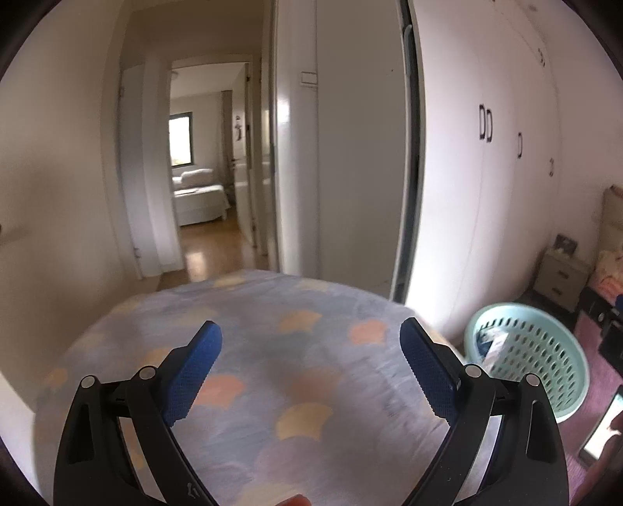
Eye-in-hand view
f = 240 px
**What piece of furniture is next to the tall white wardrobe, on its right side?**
A small nightstand

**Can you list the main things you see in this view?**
I see a patterned fabric surface, a perforated basket, white wardrobe doors, a small nightstand, and a doorway to another room with a bed.

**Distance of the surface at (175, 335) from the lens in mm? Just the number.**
269

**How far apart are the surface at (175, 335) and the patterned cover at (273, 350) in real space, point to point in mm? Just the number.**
136

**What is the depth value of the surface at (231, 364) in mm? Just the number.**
242

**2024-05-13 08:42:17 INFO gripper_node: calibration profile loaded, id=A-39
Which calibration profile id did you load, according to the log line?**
A-39

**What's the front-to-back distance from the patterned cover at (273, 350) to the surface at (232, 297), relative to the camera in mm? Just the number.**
87

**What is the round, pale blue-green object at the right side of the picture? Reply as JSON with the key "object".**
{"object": "perforated basket"}

